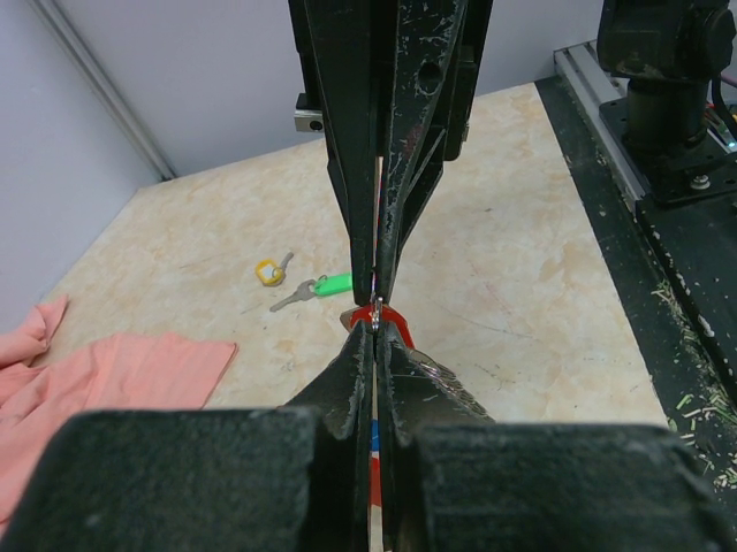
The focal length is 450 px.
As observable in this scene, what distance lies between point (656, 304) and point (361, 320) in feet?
0.925

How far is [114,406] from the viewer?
400 mm

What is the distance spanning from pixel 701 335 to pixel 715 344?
0.050ft

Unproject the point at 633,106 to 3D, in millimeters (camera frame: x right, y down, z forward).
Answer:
(237, -156, 407)

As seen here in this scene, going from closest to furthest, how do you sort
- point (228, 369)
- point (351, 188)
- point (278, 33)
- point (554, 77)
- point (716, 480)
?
1. point (351, 188)
2. point (716, 480)
3. point (228, 369)
4. point (554, 77)
5. point (278, 33)

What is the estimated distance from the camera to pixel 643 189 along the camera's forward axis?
1.311ft

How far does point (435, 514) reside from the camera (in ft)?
0.103

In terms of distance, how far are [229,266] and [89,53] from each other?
50.7cm

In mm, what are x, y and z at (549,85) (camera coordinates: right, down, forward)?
(243, -265, 618)

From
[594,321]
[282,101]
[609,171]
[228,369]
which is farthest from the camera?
[282,101]

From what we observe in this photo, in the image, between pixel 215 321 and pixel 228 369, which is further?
pixel 215 321

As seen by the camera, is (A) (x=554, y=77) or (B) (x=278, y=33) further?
(B) (x=278, y=33)

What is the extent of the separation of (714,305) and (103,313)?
0.613 m

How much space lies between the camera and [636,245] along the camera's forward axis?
38.0 centimetres

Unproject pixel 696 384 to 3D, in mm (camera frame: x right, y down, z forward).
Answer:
(204, 69, 282)

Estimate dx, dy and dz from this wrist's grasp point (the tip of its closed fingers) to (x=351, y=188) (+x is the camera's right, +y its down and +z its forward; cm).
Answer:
(-0.9, -5.0, 0.6)

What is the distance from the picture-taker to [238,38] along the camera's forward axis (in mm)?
696

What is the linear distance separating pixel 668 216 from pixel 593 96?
252mm

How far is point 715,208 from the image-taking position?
13.95 inches

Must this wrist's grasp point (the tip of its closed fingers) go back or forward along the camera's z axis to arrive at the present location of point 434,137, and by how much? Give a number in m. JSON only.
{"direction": "forward", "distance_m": 0.033}

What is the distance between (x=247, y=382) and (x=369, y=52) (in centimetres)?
31.3

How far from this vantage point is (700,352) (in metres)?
0.296

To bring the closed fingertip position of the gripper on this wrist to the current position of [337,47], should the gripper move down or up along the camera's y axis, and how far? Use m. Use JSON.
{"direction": "up", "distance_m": 0.091}

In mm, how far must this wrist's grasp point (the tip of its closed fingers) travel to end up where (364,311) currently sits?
18

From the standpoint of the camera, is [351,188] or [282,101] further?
[282,101]

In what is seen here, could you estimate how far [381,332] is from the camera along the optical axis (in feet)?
0.448

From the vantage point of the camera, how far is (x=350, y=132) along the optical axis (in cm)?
15.1
